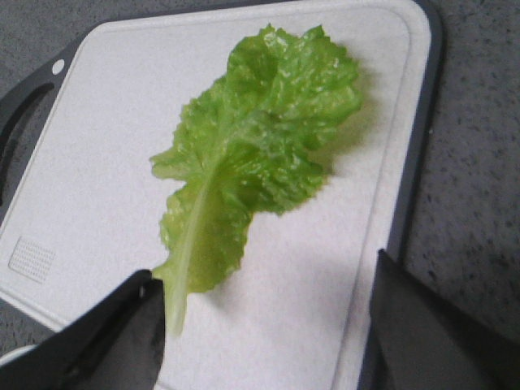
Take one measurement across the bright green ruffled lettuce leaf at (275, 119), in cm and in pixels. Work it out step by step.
Actual size: about 14.1 cm
Opposite edges: (166, 246), (339, 46)
Size in pixels = sqrt((339 - 166)^2 + (246 - 46)^2) = 264 px
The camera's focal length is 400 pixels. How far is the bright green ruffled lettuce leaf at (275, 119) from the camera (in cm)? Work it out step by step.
Distance = focal length * actual size / size in pixels = 400 * 14.1 / 264 = 21.4 cm
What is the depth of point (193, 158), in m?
0.231
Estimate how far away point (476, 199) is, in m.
0.176
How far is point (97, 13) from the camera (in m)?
0.379
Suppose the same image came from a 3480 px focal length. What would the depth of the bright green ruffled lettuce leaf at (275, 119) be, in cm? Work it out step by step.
Distance = focal length * actual size / size in pixels = 3480 * 14.1 / 264 = 185.9 cm
